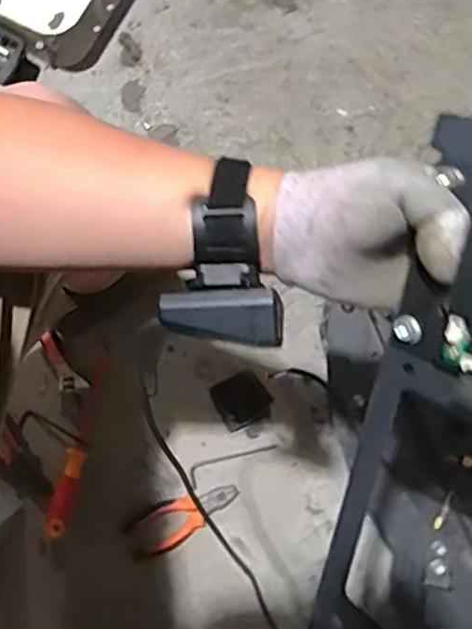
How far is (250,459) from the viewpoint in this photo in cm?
93.4

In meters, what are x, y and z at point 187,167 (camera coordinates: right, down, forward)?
(-0.028, -0.084, 0.355)

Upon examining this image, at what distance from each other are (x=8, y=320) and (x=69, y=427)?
0.50 metres

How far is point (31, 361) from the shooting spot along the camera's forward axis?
90.5cm

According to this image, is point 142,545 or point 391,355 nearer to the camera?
point 391,355

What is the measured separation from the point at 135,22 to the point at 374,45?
391mm

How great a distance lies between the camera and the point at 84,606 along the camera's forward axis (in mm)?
891

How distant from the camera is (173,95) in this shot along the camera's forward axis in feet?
3.14

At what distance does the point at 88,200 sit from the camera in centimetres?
34.3

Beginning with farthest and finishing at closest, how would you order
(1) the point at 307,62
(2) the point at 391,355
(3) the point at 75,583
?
(1) the point at 307,62 > (3) the point at 75,583 > (2) the point at 391,355

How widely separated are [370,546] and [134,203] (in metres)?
0.72

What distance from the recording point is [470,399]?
0.80 m

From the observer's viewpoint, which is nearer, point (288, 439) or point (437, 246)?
point (437, 246)

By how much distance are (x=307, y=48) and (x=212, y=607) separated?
31.93 inches

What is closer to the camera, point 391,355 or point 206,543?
point 391,355

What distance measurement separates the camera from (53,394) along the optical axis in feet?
3.00

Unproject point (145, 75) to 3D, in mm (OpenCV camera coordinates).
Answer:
(-143, -384, 967)

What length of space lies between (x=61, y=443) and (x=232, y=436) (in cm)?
23.5

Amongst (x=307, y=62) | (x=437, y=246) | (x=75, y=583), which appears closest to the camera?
(x=437, y=246)

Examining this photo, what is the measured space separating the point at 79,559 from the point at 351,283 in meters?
0.67

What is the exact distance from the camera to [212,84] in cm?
97.3

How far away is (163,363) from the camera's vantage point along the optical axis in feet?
3.03

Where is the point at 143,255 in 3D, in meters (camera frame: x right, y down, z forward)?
(-0.054, -0.035, 0.365)
